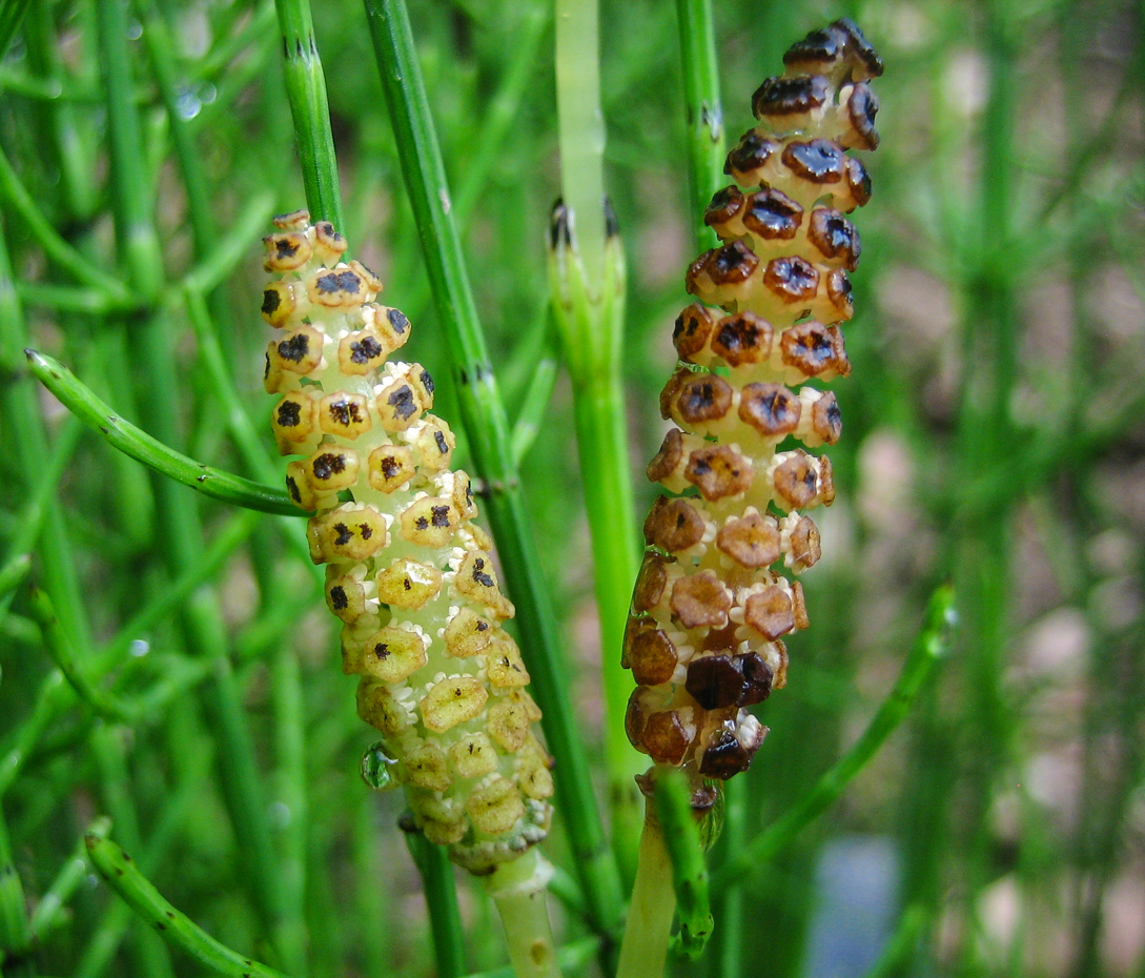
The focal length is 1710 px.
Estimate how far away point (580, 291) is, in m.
0.06
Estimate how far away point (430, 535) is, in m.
0.05
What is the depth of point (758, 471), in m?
0.05
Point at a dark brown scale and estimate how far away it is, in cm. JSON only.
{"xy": [790, 95], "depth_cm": 4.7}
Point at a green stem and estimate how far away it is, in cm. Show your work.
Pixel: (604, 488)
Opposite edges: (567, 208), (631, 877)
Size in the image = √((631 − 567)² + (877 − 208)²) = 672 px
Actual size ≈ 2.4 cm
Distance = focal length × actual size / size in the image = 1710 × 2.4 / 672 = 6.1 cm
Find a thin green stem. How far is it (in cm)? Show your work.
Pixel: (858, 753)
Opposite edges: (718, 888), (952, 590)
Size in the image = √((952 − 718)² + (888 − 590)²) = 379 px
Actual size ≈ 1.3 cm
Distance = focal length × actual size / size in the image = 1710 × 1.3 / 379 = 5.9 cm
